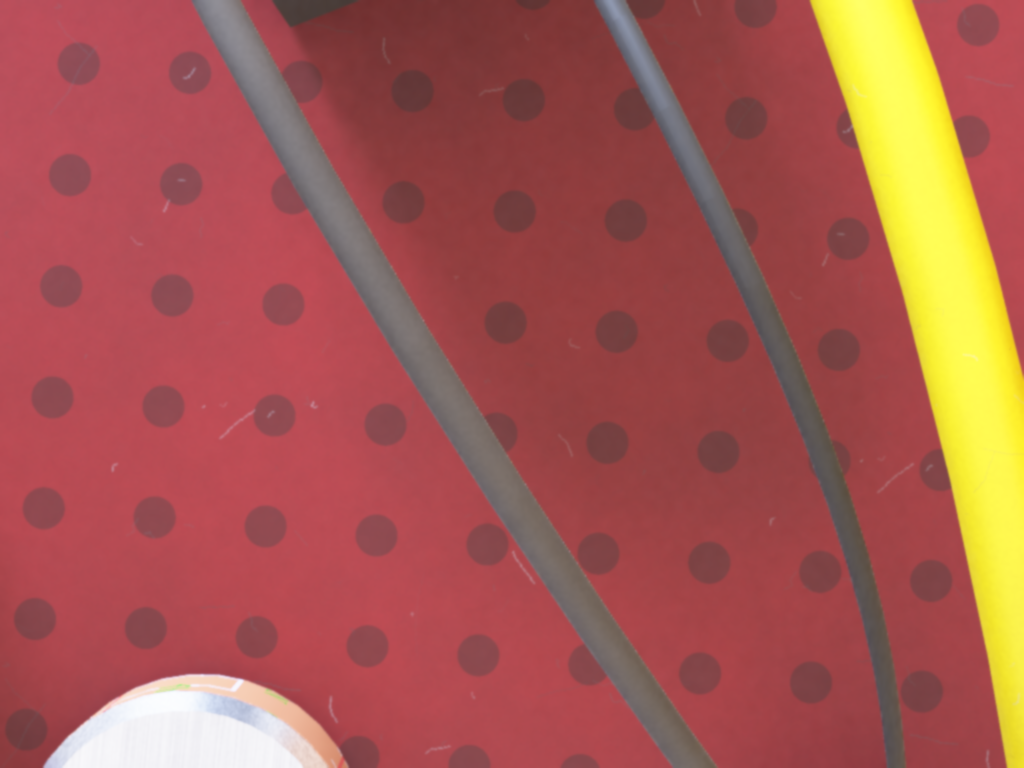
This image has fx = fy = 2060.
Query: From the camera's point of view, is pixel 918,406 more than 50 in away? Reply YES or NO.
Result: NO
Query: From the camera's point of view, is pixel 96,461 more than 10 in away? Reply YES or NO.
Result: YES
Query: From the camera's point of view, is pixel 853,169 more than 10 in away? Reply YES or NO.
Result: YES
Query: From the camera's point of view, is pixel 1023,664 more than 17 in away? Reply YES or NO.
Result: NO
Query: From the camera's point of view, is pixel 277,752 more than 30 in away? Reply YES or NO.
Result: NO
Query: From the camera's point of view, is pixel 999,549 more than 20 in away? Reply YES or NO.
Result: NO
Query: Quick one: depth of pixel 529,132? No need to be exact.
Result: 21 in from the camera.
